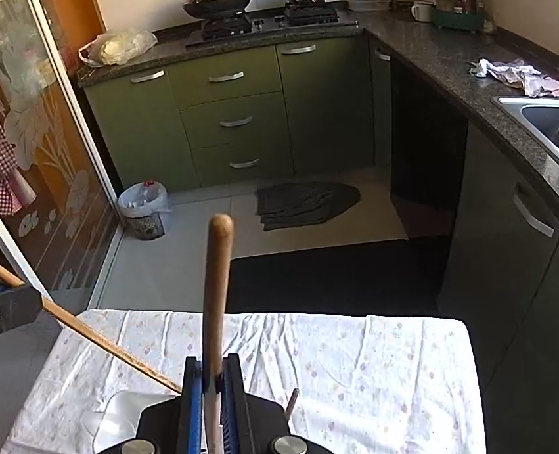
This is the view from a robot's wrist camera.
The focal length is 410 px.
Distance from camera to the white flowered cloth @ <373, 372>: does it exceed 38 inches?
No.
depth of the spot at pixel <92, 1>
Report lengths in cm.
180.3 centimeters.
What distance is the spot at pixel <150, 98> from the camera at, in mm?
1673 millimeters.
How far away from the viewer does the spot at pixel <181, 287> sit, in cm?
160.7 centimeters.
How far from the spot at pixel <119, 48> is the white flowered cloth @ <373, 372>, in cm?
168.7 centimeters.
